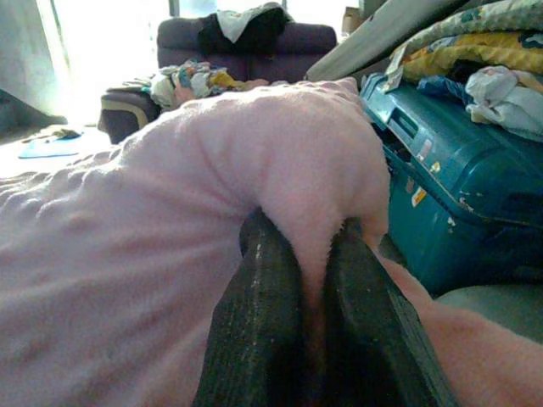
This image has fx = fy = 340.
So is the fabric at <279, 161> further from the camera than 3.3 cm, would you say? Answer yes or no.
Yes
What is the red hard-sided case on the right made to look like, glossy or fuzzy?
The case is teal, not red; it looks glossy.
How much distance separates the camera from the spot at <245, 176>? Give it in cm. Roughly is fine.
9
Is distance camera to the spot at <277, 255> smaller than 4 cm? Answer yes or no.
No
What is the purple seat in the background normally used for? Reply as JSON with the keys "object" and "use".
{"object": "purple seat", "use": "sitting on"}
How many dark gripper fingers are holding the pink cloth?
There are two dark gripper fingers.
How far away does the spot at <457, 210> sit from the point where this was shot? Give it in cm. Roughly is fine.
56
